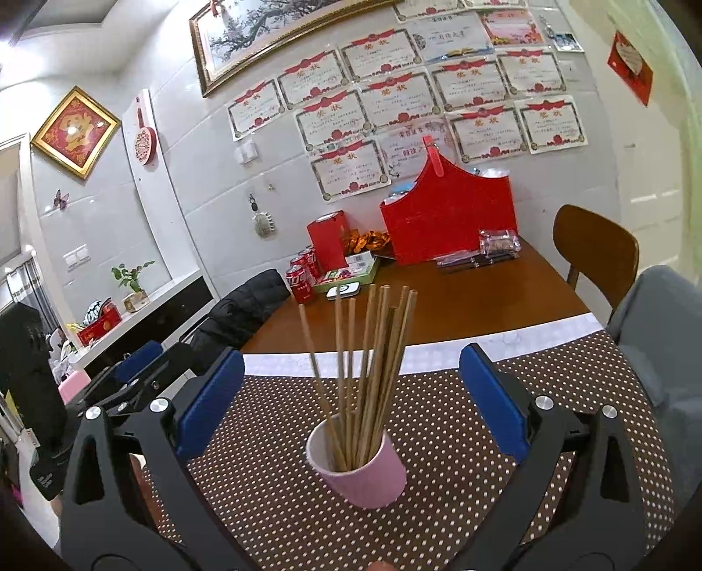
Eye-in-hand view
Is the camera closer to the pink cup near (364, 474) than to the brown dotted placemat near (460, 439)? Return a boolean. True
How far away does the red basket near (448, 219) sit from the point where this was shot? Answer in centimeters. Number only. 76
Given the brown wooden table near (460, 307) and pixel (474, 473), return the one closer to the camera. pixel (474, 473)
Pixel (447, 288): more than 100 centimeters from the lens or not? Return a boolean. False
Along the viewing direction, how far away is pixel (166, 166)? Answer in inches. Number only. 46
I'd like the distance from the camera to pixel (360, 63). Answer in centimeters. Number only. 79
